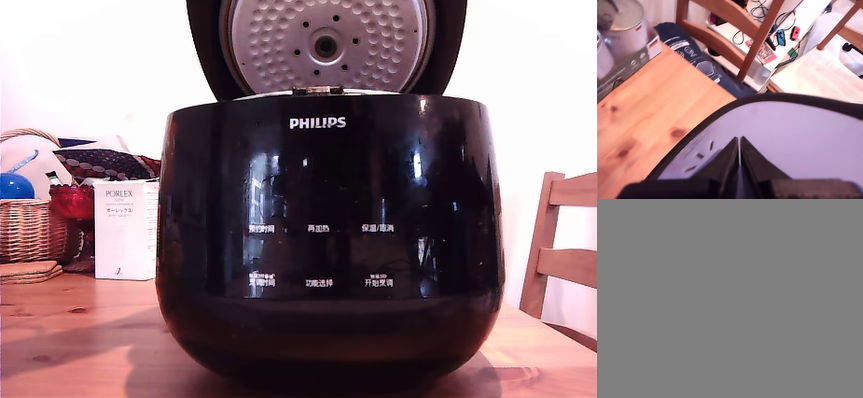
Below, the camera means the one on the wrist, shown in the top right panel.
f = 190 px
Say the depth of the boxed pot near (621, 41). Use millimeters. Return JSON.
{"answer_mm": 383}
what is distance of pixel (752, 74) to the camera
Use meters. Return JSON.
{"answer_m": 1.145}
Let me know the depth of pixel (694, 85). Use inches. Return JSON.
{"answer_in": 19.2}
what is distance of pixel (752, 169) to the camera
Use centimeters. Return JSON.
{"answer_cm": 8.6}
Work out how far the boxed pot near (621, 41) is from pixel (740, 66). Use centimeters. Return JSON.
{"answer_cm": 43.4}
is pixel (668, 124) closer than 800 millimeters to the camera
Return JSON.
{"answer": true}
